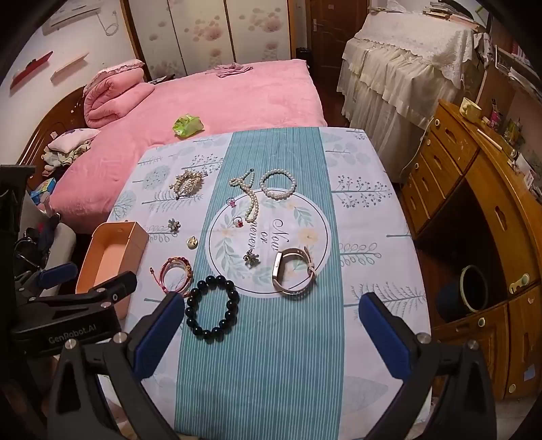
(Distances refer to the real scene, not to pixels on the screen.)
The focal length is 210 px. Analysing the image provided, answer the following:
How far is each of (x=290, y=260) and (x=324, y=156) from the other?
258 millimetres

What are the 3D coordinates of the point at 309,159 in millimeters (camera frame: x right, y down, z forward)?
(82, -161, 425)

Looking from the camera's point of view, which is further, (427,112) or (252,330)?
(427,112)

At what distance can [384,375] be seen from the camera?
20.3 centimetres

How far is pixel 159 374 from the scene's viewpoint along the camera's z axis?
0.735 feet

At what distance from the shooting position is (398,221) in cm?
32.6

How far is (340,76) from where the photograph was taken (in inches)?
68.78

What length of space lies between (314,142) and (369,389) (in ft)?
1.646

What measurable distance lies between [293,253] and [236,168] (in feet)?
0.774

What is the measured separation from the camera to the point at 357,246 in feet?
1.019

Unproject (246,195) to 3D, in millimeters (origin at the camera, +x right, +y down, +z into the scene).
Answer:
(-48, -71, 385)

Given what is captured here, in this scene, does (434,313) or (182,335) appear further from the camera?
(434,313)

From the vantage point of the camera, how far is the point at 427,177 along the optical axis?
0.795 meters

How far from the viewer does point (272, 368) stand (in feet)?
0.753

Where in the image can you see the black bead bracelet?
[212,306]

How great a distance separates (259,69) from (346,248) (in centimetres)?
169.9

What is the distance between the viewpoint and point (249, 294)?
0.940ft
